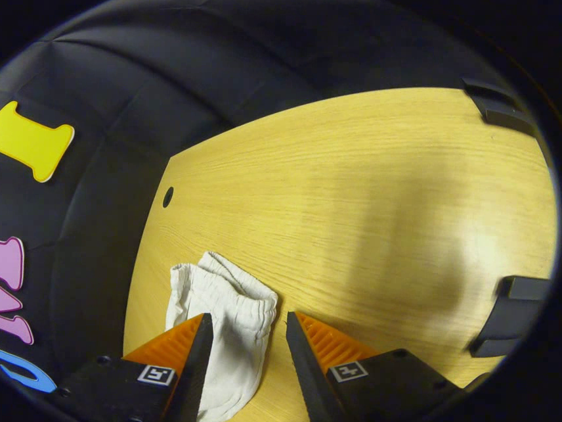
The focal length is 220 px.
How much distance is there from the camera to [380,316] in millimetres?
103

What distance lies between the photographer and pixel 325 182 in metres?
0.17

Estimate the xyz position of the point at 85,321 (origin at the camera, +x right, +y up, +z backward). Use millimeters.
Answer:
(-534, -348, -311)

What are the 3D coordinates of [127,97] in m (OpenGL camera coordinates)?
(-0.426, 0.401, -0.410)

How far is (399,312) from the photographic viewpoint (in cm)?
9.7

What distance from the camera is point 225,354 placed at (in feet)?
0.47

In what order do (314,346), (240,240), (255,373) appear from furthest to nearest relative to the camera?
(240,240), (255,373), (314,346)

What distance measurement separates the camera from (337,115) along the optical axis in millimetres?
177

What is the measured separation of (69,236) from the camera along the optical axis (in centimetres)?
31.6

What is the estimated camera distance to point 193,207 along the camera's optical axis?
317 mm

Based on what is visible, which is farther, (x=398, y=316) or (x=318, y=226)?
(x=318, y=226)

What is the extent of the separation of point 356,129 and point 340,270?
0.419ft

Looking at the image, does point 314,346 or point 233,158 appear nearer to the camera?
point 314,346

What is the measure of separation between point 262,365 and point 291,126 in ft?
0.87

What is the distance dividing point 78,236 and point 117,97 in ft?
1.52

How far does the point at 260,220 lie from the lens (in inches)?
7.88

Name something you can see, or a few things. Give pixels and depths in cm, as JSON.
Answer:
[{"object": "elastic waist", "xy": [224, 306], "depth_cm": 16.2}]

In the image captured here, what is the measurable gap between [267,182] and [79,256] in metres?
0.53
